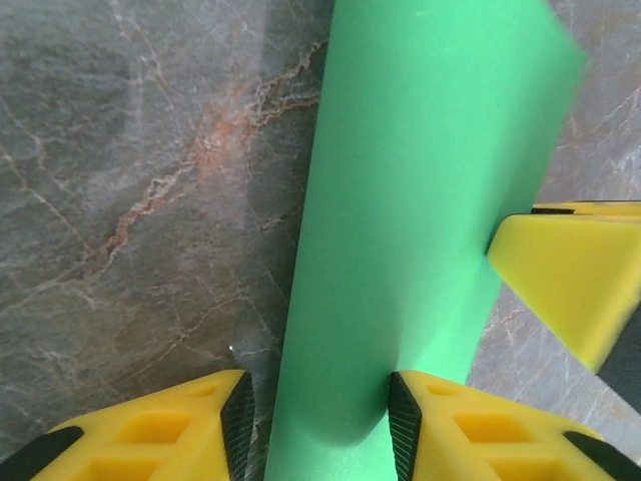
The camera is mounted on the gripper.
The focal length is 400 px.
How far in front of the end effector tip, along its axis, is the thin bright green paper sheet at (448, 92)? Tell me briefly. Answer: Something like 0.5 in.
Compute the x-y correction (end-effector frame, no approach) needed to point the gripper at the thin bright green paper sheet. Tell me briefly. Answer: 1.0 in right and 2.6 in up, then it's aligned.
